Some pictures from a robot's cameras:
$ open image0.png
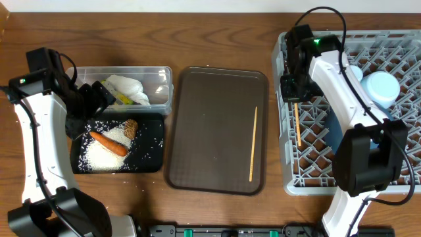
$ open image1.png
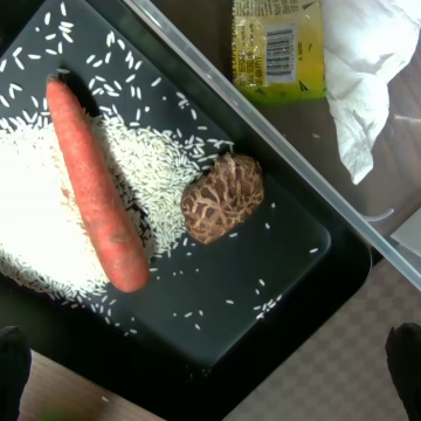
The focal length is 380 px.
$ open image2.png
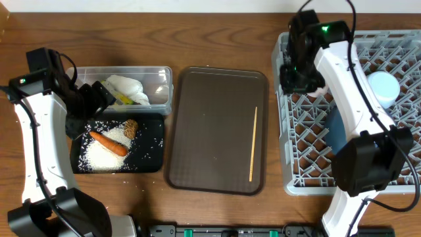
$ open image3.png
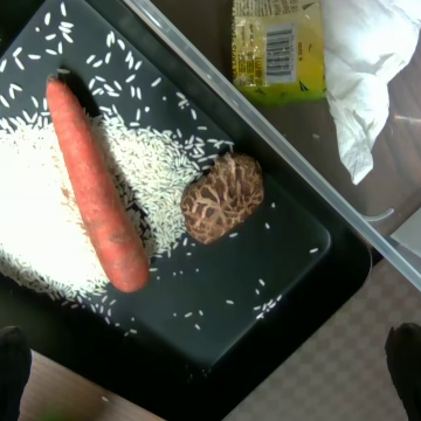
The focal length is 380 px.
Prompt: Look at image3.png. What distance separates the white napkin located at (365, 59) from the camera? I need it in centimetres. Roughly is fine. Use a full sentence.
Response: Seen from the camera, the white napkin located at (365, 59) lies at a depth of 23 cm.

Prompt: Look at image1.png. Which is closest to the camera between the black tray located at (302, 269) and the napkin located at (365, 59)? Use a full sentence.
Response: From the camera's viewpoint, the closer of the black tray located at (302, 269) and the napkin located at (365, 59) is the napkin.

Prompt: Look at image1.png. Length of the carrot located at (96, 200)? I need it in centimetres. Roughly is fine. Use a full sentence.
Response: Lengthwise, the carrot located at (96, 200) comes in at around 13 cm.

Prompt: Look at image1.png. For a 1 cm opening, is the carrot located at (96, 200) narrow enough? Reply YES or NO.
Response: NO

